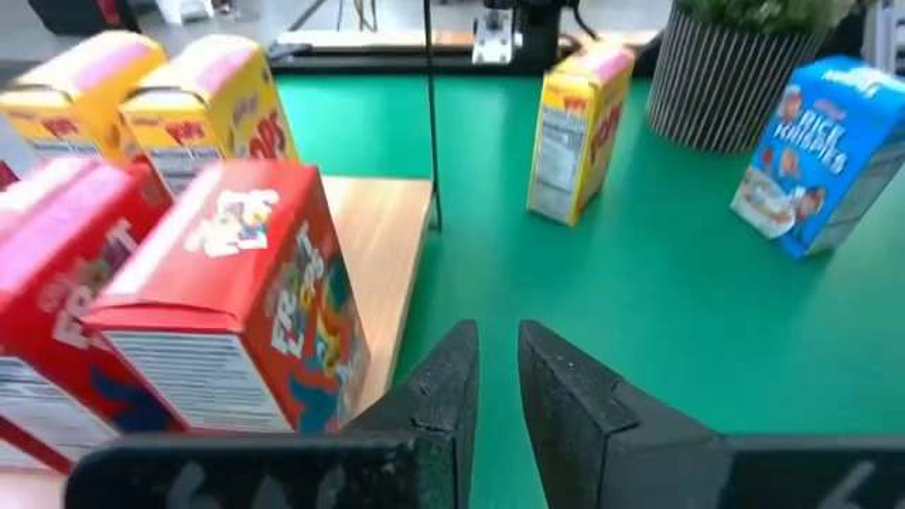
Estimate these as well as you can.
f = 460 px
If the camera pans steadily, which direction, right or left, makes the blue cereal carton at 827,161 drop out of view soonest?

left

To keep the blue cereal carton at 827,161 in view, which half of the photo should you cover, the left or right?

left

